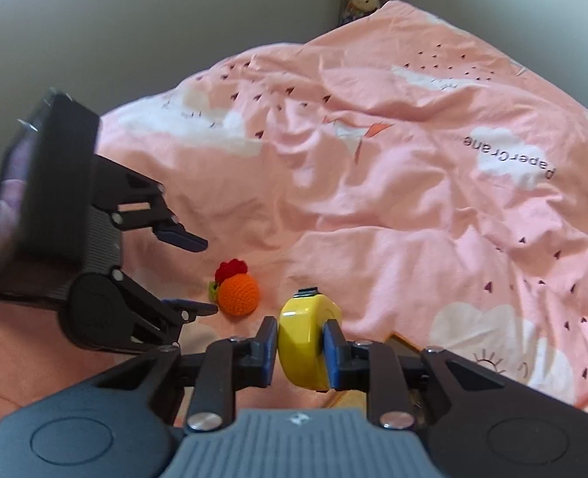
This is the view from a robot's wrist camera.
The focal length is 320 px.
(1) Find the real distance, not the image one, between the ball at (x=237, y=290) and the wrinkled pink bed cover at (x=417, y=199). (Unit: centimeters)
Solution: 24.2 cm
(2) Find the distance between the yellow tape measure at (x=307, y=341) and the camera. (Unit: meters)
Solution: 0.125 m
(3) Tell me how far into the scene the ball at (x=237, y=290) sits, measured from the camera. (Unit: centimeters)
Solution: 29.7 cm
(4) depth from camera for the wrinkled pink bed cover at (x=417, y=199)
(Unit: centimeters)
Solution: 38.4 cm
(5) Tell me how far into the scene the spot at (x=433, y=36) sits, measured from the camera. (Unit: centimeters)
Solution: 66.7 cm
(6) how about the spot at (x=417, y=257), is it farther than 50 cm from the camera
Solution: no
